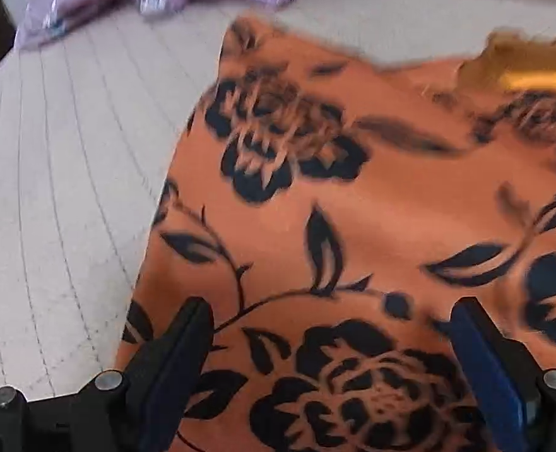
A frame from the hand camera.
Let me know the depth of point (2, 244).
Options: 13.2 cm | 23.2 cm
23.2 cm

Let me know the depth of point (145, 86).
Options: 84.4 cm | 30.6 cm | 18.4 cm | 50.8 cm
30.6 cm

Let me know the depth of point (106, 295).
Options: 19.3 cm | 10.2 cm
19.3 cm

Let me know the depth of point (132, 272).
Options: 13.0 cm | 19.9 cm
19.9 cm

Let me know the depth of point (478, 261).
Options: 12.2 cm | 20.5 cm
12.2 cm

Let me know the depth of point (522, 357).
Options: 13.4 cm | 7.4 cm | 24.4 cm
7.4 cm

